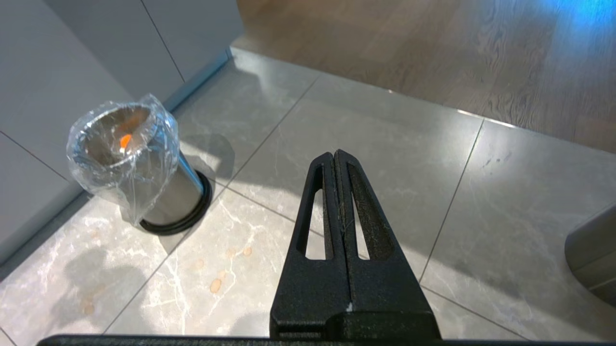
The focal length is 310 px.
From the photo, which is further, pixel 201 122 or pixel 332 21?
pixel 332 21

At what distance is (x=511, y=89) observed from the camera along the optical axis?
1033mm

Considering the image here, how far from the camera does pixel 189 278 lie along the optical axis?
0.782 metres

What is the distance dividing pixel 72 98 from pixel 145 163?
0.351 meters

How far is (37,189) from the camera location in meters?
0.810

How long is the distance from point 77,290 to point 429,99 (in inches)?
46.82

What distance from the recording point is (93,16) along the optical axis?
76.5cm

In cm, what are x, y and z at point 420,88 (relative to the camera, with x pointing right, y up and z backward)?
(39.0, 30.5, -108.3)

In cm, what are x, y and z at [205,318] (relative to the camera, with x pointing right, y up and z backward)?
(-24.7, -34.1, -72.3)

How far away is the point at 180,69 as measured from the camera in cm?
103.8

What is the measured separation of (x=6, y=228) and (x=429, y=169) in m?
1.140

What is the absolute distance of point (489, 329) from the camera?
0.644 m

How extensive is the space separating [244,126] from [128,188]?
48.0 centimetres

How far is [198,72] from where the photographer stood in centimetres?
110.1

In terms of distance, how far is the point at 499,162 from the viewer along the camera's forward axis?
0.873 m

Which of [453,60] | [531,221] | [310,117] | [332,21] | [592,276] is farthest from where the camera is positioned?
[332,21]

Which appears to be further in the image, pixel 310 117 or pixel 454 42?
pixel 454 42

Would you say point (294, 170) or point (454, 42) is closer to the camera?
point (294, 170)

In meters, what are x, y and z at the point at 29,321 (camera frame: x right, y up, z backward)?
(-0.706, -0.370, -0.765)

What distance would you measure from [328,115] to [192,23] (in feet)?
1.775

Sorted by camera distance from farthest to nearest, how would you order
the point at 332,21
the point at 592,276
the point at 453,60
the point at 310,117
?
1. the point at 332,21
2. the point at 453,60
3. the point at 310,117
4. the point at 592,276

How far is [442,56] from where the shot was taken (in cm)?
116.6

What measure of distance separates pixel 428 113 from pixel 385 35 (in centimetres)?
46.7
